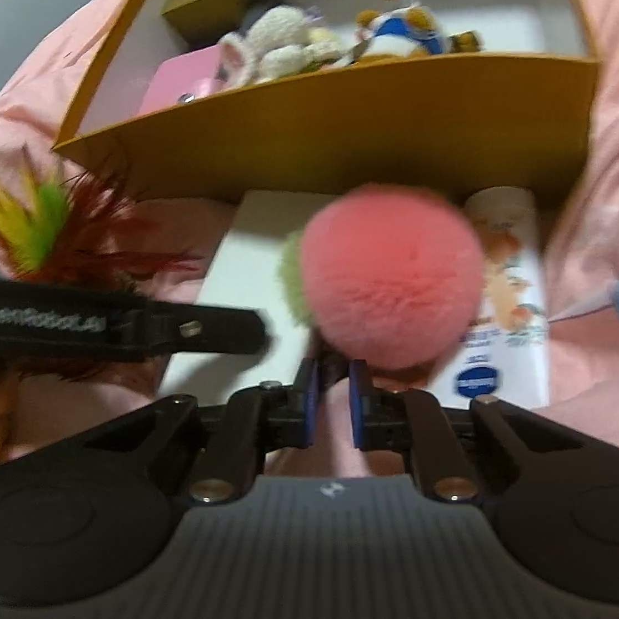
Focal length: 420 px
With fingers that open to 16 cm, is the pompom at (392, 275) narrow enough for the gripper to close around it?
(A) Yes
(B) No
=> A
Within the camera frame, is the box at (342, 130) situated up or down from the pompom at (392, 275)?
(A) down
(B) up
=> B
